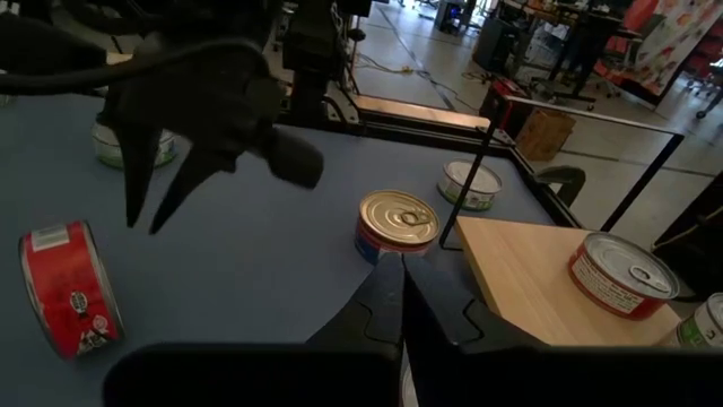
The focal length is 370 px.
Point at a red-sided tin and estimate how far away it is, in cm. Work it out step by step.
Position in the image: (66, 280)
Opposite edges: (47, 228), (90, 350)
Size in pixels = √((90 − 47)² + (350 − 228)²) = 129 px
Real size ≈ 7.9 cm
Distance = focal length × real size / size in pixels = 370 × 7.9 / 129 = 22.7 cm
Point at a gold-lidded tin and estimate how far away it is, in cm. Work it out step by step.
Position in the image: (398, 225)
Opposite edges: (357, 226), (438, 226)
Size in pixels = 438 − 357 = 81 px
Real size ≈ 8.6 cm
Distance = focal length × real size / size in pixels = 370 × 8.6 / 81 = 39.3 cm
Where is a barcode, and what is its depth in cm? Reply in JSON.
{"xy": [49, 237], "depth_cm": 21.8}
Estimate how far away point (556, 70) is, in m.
3.799
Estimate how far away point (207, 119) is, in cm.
18.6
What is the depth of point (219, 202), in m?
0.400
